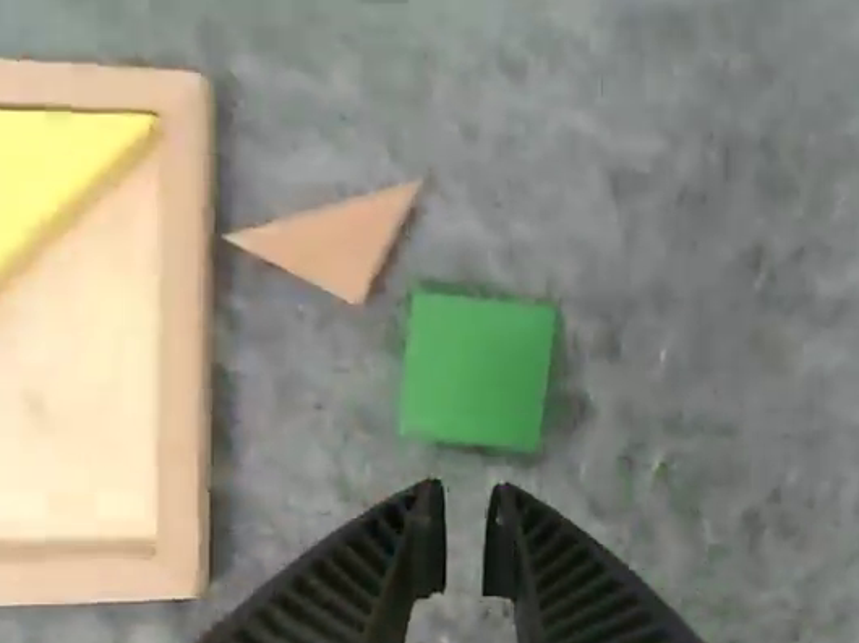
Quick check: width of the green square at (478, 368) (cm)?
approximately 3.6 centimeters

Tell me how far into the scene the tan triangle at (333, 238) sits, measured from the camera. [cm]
approximately 18.0 centimeters

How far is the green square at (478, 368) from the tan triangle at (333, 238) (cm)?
approximately 4.8 centimeters

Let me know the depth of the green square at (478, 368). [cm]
approximately 18.0 centimeters

